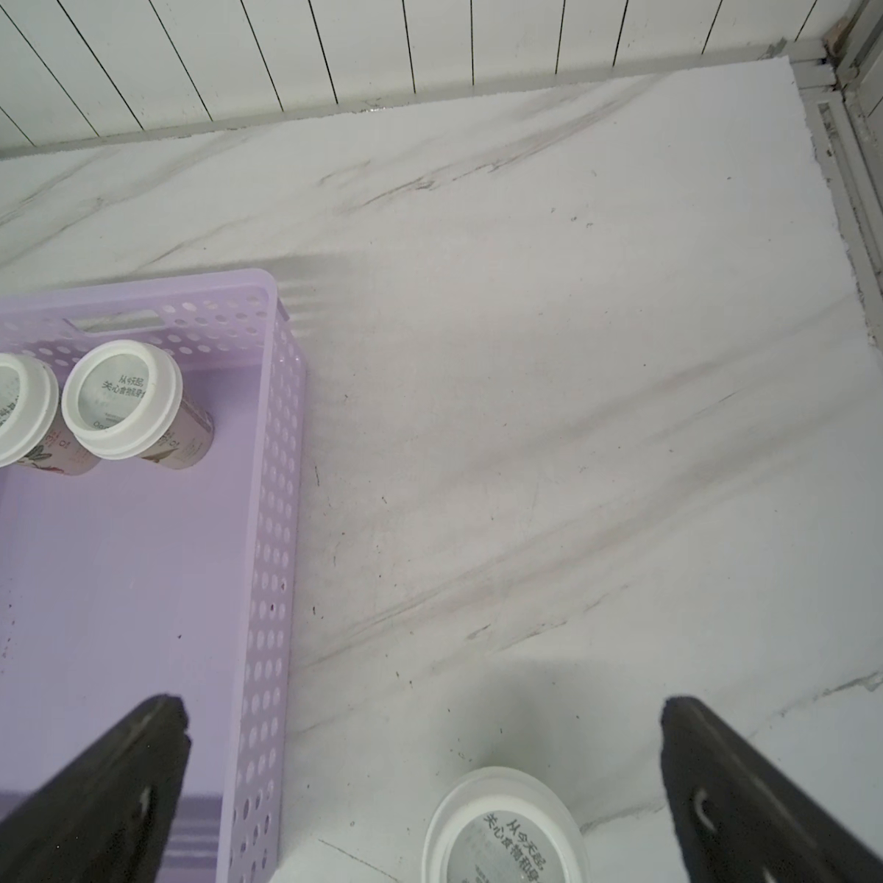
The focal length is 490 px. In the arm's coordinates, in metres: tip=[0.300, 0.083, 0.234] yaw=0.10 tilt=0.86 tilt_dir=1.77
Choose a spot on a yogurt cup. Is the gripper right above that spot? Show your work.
Yogurt cup: at (502, 829)
Spot straight below the gripper: (467, 679)
Error right in the image ≈ 0.016 m
Error up in the image ≈ -0.054 m
Image right, in the arm's axes = (cos(yaw), sin(yaw)) = (cos(0.10), sin(0.10)) = (0.995, 0.100)
Image up, in the arm's axes = (-sin(yaw), cos(yaw)) = (-0.100, 0.995)
Move = error right × image right + error up × image up = 0.016 × (0.995, 0.100) + (-0.054) × (-0.100, 0.995) = (0.021, -0.052) m
New position = tip + move = (0.300, 0.083) + (0.021, -0.052) = (0.321, 0.031) m
Length of the move = √(0.021² + (-0.052)²) = 0.056 m
Lined up (within 0.02 m)? 0.056 ≥ 0.02, so no
